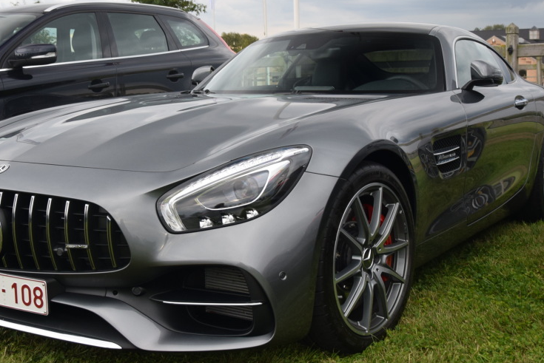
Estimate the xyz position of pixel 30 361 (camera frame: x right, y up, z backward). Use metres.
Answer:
(-0.92, -0.69, -2.69)

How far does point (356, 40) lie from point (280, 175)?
5.81ft

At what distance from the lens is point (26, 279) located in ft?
8.36

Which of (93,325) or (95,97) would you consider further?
(95,97)

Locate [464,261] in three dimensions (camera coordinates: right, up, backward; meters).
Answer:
(1.10, -0.46, -4.13)

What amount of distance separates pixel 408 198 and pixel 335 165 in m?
0.67

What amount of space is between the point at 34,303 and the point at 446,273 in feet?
7.37

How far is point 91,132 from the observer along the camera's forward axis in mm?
2942

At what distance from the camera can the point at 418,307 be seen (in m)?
3.33

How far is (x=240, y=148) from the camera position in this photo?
2566 millimetres

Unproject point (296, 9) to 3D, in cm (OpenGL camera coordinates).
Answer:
(61, 438, -1806)

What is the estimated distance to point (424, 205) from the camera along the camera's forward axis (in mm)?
3250

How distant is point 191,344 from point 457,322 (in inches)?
50.5

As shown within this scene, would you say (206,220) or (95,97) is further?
(95,97)

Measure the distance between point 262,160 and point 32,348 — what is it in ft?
4.02

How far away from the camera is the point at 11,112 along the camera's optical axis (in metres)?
5.13

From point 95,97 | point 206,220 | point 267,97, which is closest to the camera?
point 206,220

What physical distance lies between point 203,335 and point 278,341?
256 millimetres

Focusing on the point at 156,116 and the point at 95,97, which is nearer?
the point at 156,116

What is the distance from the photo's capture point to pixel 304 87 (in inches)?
151

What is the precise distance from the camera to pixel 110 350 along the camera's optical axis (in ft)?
9.15

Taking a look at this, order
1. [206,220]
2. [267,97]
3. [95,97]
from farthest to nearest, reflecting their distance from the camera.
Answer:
[95,97], [267,97], [206,220]

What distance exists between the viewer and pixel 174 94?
398 centimetres
